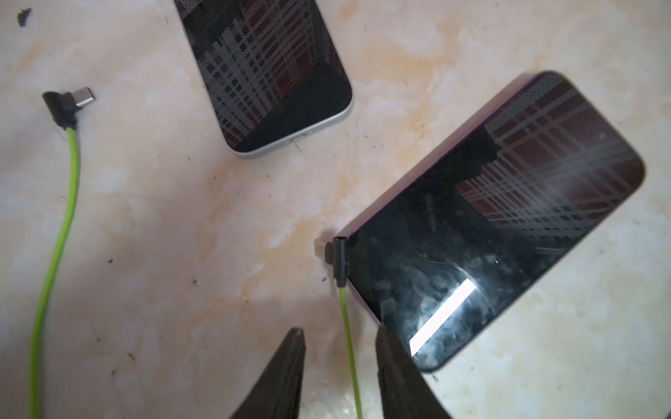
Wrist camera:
In this image, the depth of the black plug located at x=340, y=259 is roughly 11 cm.
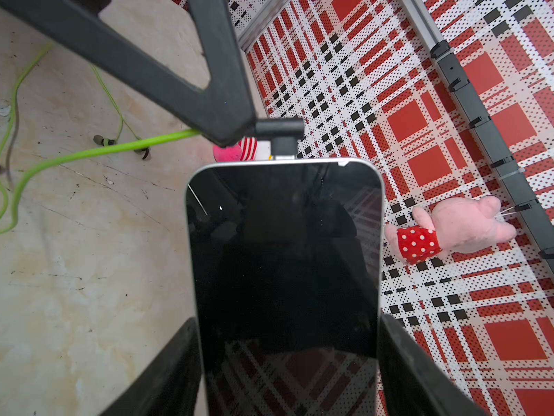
In this image, the depth of pixel x=41, y=79 is roughly 32 cm.
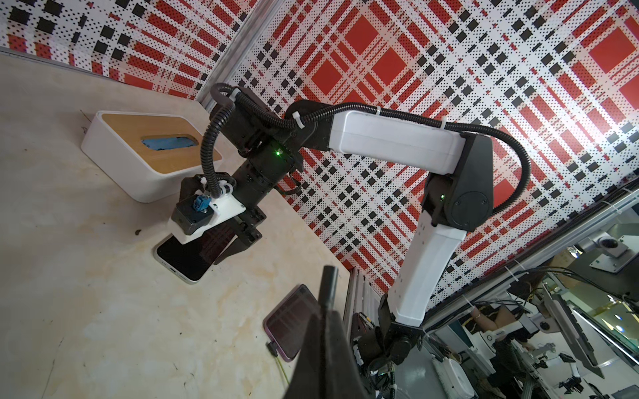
In this image, the depth of pixel x=96, y=154 is roughly 32 cm.
